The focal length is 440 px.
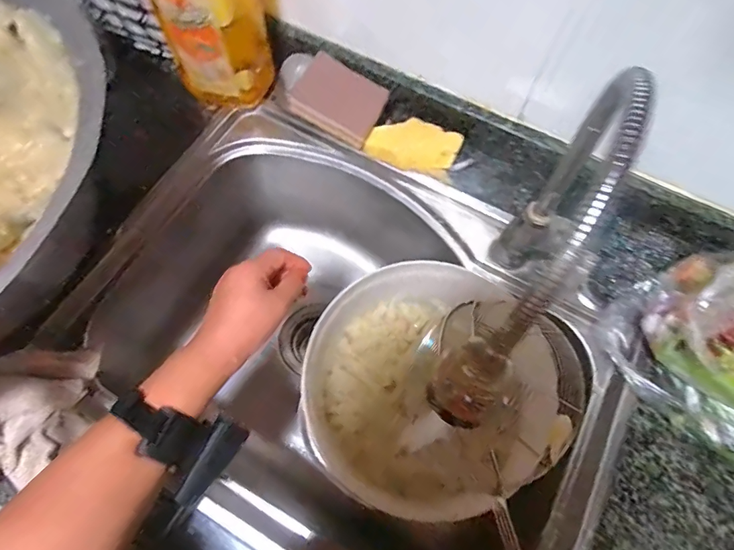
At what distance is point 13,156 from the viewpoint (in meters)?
0.445

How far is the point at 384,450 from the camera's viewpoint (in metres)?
0.453

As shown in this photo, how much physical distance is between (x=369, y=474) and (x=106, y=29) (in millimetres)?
613

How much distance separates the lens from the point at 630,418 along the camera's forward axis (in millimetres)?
433

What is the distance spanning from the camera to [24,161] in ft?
1.463

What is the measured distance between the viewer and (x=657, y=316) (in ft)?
1.366

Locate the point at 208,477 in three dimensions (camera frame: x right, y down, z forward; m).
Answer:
(-0.129, 0.165, 0.353)

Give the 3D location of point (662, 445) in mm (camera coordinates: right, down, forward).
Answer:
(287, 166, 422)

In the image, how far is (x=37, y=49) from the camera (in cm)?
41.2

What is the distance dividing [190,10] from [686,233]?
56.5 cm

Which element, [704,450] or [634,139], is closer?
[634,139]

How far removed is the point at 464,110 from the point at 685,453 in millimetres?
427

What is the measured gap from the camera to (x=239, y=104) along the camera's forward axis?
1.841 feet

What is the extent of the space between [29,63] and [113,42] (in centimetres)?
16.7

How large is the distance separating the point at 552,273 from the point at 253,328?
25.0 centimetres

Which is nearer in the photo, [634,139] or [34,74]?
[634,139]

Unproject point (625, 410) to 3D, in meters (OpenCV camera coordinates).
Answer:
(0.255, 0.133, 0.430)

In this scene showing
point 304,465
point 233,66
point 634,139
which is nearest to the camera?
point 634,139

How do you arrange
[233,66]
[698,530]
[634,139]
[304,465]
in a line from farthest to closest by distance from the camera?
[304,465], [233,66], [698,530], [634,139]

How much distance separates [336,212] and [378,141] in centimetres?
21.4

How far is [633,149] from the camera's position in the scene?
0.691 ft

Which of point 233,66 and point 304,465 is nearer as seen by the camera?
point 233,66

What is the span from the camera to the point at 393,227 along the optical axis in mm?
750
